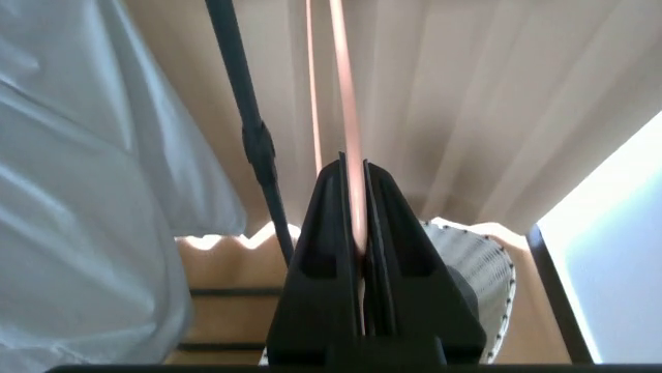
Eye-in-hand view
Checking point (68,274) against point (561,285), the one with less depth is point (68,274).
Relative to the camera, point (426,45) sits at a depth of 59.7cm.
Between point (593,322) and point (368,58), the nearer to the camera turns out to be point (368,58).
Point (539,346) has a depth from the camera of 100.1cm.
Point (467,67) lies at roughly 65.2cm from the camera.
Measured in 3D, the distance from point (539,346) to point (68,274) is 118.7cm.
